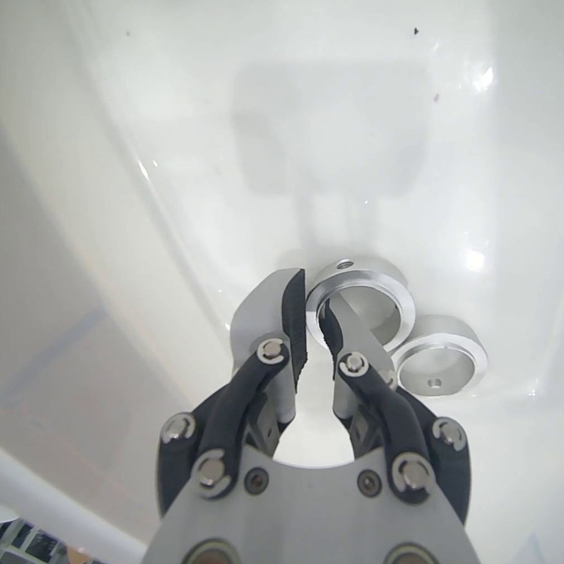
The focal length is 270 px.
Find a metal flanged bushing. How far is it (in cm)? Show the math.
Pixel: (389, 311)
Edge pixels: (307, 298), (415, 306)
Size in the image = √((415 - 307)² + (306 - 298)²) = 108 px
Actual size ≈ 4.7 cm
Depth = focal length × actual size / size in the image = 270 × 4.7 / 108 = 11.8 cm
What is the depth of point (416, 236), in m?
0.11
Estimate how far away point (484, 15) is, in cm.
7.2
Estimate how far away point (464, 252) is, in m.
0.11
